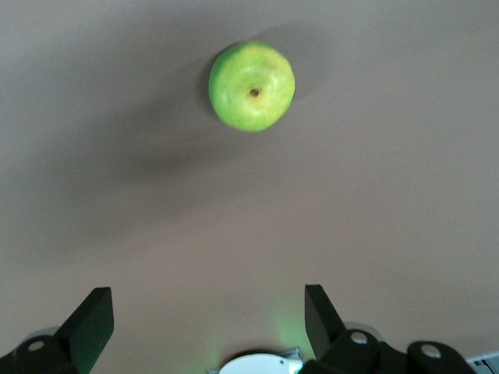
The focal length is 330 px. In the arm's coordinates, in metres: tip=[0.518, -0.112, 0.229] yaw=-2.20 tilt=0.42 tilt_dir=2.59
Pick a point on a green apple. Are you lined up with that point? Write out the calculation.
Green apple: at (251, 87)
Spot straight below the gripper: (211, 120)
Gap right in the picture ≈ 0.036 m
Gap up in the picture ≈ 0.054 m
Picture right, in the arm's axes = (cos(yaw), sin(yaw)) = (cos(-2.20), sin(-2.20)) = (-0.589, -0.808)
Picture up, in the arm's axes = (-sin(yaw), cos(yaw)) = (0.808, -0.589)
Move = gap right · picture right + gap up · picture up = 0.036 · (-0.589, -0.808) + 0.054 · (0.808, -0.589) = (0.022, -0.061) m
Target = tip + move = (0.518, -0.112) + (0.022, -0.061) = (0.540, -0.173) m
Distance to move = √(0.022² + (-0.061)²) = 0.065 m
Lined up (within 0.02 m)? 0.065 ≥ 0.02, so no
